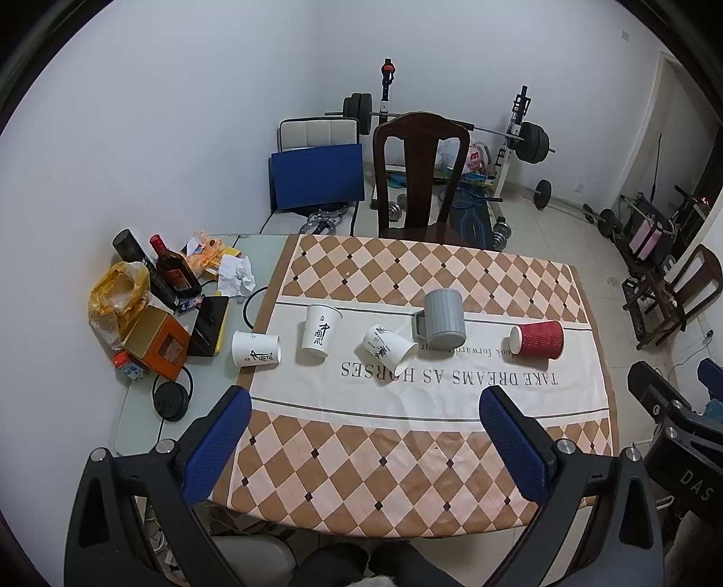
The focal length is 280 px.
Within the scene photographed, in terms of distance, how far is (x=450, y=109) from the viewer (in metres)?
1.721

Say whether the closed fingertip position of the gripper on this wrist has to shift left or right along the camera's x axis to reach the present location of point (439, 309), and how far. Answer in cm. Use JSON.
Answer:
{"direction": "right", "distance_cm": 14.7}

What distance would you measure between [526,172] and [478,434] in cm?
252.8

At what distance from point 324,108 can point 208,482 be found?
239.6 centimetres

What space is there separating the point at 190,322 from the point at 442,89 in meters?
2.248

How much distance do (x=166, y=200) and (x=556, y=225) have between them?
8.942 feet

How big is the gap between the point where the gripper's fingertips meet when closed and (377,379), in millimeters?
395

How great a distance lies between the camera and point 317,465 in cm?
41.3

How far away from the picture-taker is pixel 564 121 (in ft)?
4.910

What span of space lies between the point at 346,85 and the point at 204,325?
209.9 cm

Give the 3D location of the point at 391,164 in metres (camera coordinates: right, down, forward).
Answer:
(0.254, -1.218, 2.177)

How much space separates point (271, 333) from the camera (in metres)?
0.563

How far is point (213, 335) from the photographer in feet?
1.746

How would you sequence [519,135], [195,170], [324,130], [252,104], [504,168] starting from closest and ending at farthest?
1. [195,170]
2. [252,104]
3. [324,130]
4. [519,135]
5. [504,168]

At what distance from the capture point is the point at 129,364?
43.2 cm

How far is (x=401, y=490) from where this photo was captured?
38.7cm

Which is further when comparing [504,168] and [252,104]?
[504,168]

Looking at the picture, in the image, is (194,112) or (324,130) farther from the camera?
(324,130)

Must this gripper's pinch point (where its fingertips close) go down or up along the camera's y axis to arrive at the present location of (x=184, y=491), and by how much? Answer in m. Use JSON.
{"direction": "down", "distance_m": 0.022}

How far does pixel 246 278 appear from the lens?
62.9cm

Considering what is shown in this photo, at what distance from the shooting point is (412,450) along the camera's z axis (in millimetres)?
429

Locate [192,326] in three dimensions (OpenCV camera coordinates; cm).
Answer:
(-40.4, 5.3, 56.4)

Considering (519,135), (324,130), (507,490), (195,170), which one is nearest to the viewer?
(507,490)

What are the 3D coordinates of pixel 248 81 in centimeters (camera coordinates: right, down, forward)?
(-43.8, -85.9, 73.3)

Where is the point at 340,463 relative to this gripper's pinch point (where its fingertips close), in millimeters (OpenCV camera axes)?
(-37, 240, 285)

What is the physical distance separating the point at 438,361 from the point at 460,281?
22.6 centimetres

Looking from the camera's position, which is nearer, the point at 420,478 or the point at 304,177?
the point at 420,478
